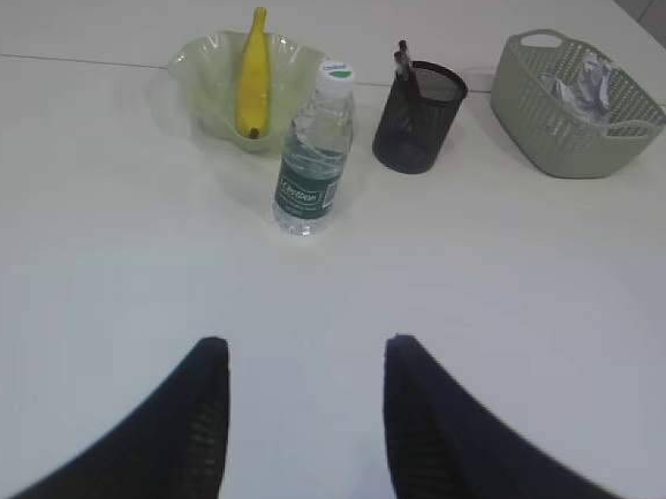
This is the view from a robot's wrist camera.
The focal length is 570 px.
> is the bottle at (318, 140) thinner than 7 cm across
Yes
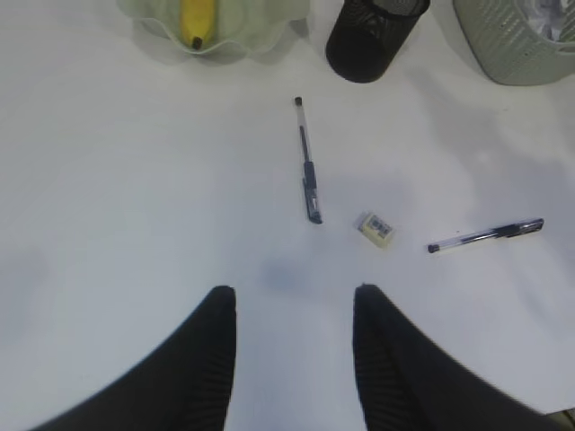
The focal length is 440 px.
> is the yellow eraser thinner than 2 cm across
No
